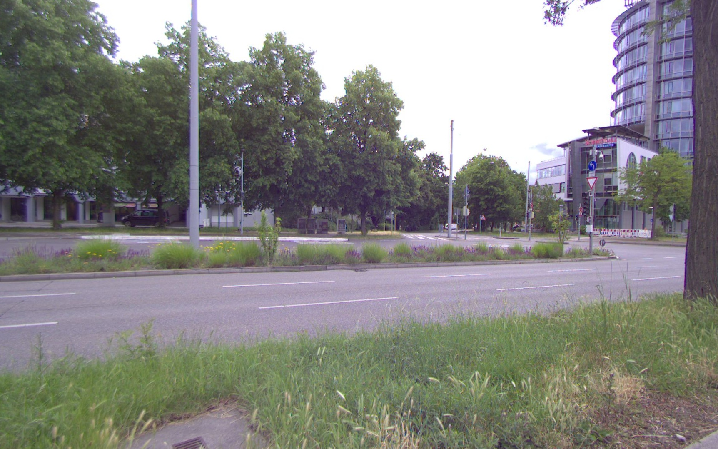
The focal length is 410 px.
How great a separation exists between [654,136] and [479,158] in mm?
39748

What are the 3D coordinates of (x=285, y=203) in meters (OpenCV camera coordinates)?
(-6.18, -1.75, 34.75)

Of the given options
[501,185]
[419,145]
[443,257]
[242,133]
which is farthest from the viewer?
[501,185]

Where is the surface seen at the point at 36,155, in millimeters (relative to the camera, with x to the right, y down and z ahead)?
(-18096, -3725, 23363)

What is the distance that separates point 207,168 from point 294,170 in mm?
6422

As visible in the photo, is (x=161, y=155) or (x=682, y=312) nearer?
(x=682, y=312)

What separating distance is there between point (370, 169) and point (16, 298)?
1088 inches

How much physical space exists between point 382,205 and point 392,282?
25.9 metres

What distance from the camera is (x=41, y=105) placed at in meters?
23.3

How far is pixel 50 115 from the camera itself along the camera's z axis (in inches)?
923

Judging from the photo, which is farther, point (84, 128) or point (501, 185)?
point (501, 185)

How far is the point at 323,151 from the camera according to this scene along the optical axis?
111 ft

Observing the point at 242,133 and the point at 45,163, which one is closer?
the point at 45,163

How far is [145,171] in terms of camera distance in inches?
1203

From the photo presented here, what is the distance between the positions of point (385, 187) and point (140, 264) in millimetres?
25464

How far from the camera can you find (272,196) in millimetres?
33639

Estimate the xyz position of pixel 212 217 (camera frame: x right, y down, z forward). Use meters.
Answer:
(-18.09, -0.87, 51.02)

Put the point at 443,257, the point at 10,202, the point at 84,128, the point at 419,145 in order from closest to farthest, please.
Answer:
the point at 443,257 < the point at 84,128 < the point at 419,145 < the point at 10,202

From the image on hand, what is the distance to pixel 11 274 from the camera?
10711 mm

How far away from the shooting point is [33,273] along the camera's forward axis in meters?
10.9

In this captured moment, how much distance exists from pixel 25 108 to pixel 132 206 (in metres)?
29.1

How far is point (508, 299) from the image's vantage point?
8.27 m

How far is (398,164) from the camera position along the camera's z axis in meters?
35.7
